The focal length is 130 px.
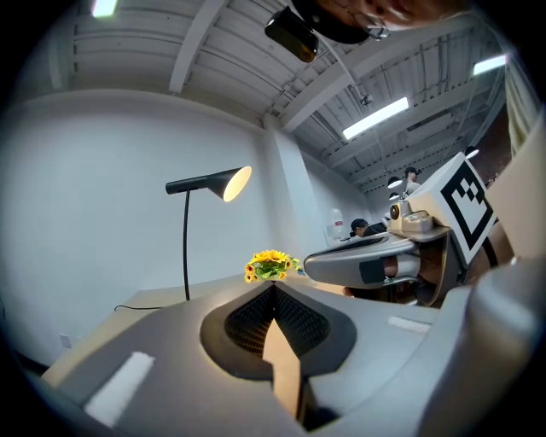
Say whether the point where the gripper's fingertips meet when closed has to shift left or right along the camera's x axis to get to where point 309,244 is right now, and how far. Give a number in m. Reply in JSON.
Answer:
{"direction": "right", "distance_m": 0.432}

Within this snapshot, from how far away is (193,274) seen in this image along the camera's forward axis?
2.770 ft

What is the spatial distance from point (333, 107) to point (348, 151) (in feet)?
4.84

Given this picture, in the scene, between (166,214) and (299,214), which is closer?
(166,214)

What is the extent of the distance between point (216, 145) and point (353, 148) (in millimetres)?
3580

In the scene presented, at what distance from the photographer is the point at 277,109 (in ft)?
6.85

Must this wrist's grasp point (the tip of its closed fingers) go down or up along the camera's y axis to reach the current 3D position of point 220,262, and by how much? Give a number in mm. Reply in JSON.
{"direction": "down", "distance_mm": 333}

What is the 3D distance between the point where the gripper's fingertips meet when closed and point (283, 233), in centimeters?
149.0

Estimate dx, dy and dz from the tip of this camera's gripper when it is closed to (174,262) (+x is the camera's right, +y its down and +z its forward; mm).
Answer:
(-739, 282, 675)

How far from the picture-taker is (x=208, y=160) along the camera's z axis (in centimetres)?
128.7

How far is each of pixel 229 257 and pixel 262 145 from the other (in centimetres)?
183.5

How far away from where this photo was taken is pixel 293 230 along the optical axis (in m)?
1.51

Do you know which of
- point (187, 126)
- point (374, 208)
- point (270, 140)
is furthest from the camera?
point (374, 208)

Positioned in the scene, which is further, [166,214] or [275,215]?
[275,215]

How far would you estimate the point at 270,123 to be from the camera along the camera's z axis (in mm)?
2019

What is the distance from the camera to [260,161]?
6.067ft

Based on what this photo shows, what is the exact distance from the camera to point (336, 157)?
344.1 centimetres

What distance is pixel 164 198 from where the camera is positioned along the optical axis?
0.87 metres

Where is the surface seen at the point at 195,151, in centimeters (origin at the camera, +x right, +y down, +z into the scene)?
(-86.0, -72.8, 121.0)

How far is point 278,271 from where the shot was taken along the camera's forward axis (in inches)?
17.40

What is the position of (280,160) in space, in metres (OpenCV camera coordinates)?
(0.097, -0.818, 1.778)

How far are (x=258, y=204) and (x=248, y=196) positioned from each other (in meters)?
0.14

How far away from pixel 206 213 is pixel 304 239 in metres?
1.11

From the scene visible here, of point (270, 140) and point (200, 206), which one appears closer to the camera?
point (200, 206)

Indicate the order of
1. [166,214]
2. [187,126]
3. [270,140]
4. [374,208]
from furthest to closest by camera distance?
[374,208] > [270,140] > [187,126] > [166,214]

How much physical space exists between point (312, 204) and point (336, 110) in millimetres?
2269

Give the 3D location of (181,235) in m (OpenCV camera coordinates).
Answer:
(-0.725, 0.149, 0.881)
